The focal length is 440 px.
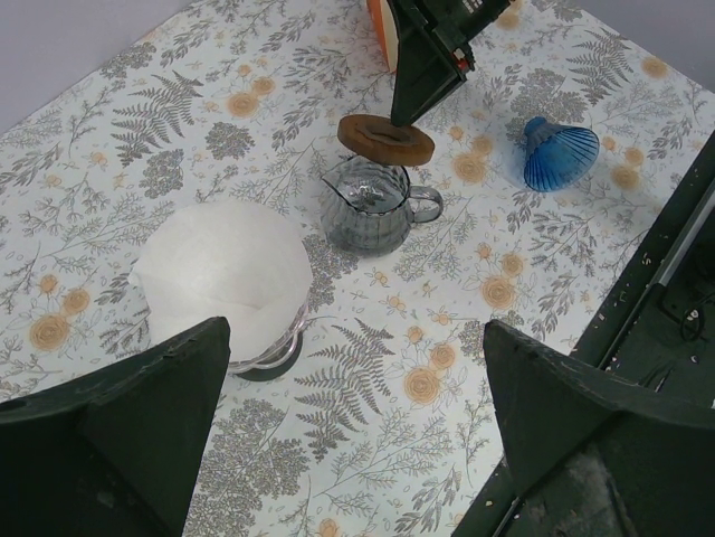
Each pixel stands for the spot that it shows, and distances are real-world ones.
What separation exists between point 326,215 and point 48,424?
0.468 m

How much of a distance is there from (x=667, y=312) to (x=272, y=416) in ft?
1.599

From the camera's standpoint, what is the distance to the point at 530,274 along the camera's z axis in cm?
53.7

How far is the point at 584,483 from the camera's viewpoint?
0.082m

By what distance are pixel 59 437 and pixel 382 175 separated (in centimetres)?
43.1

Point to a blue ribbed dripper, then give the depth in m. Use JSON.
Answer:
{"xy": [558, 151], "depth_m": 0.519}

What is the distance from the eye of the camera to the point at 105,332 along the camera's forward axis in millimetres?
473

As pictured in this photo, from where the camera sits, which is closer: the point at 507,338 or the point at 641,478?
the point at 641,478

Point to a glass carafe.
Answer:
[366,207]

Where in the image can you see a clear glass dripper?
[282, 345]

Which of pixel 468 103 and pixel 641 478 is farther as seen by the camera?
pixel 468 103

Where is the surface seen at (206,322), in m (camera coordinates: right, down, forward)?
(-0.048, 0.016, 0.136)

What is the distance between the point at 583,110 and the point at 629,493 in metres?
0.683

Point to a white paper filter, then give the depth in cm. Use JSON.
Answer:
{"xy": [230, 274], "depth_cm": 29.3}

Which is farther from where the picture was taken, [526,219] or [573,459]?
[526,219]

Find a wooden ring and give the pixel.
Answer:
(385,140)

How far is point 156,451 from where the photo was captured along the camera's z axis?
9.7 cm

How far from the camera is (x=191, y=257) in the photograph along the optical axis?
289mm

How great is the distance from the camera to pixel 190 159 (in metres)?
0.549

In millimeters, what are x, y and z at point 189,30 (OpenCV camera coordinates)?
(-241, -344, 613)

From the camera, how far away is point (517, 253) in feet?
1.787

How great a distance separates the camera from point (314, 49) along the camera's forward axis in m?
0.621
